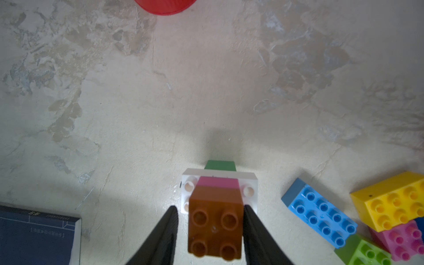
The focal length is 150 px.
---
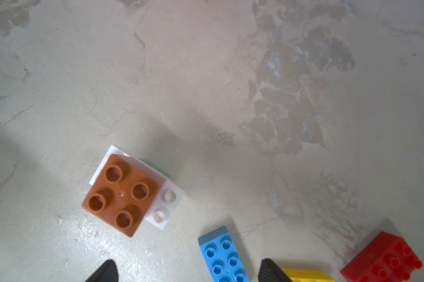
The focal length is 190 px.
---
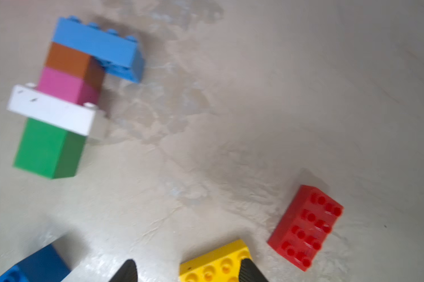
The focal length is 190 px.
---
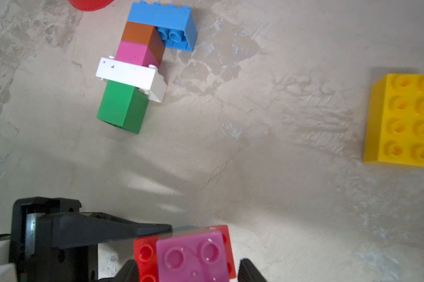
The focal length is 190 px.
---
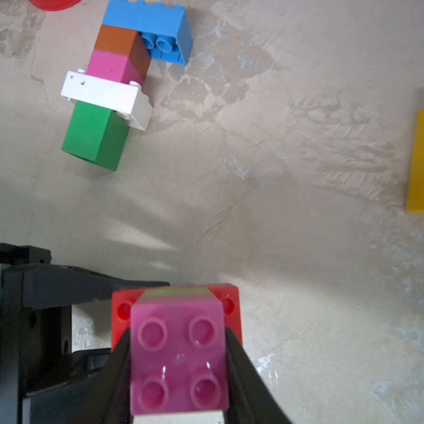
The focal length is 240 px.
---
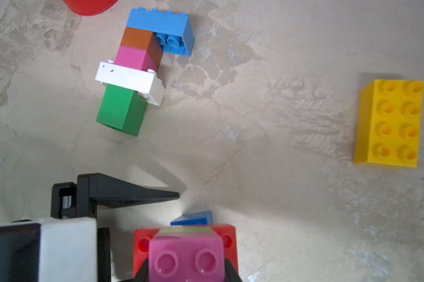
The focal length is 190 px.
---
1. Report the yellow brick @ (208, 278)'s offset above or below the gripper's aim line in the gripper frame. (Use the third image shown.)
6.5 centimetres down
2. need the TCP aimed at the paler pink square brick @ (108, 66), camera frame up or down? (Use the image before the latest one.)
up
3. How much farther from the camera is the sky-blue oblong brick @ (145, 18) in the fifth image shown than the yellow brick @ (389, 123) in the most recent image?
2.6 centimetres
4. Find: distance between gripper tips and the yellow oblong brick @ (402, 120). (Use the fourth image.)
about 18.5 centimetres
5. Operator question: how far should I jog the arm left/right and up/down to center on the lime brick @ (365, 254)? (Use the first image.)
15.6 centimetres right; 8.3 centimetres down
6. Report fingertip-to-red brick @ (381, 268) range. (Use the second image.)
about 21.5 centimetres
